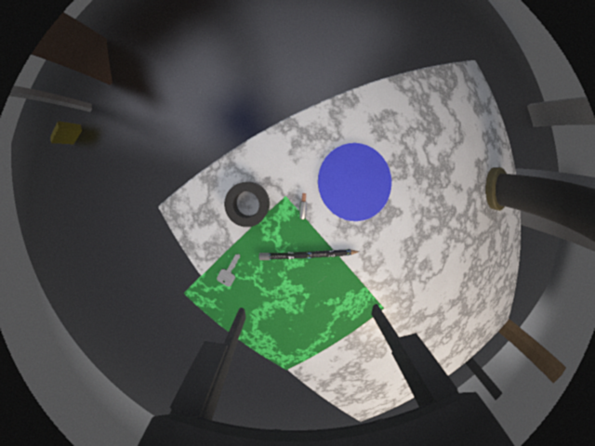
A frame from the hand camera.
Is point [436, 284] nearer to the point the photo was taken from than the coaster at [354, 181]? nope
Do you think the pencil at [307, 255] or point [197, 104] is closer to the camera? the pencil at [307, 255]
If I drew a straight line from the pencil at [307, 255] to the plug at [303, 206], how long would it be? 6.4 cm
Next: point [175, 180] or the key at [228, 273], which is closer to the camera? the key at [228, 273]
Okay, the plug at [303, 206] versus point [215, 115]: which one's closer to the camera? the plug at [303, 206]
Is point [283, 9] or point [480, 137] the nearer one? point [480, 137]
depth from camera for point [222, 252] 25.9 cm
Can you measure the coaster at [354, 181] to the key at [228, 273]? 21.4 cm
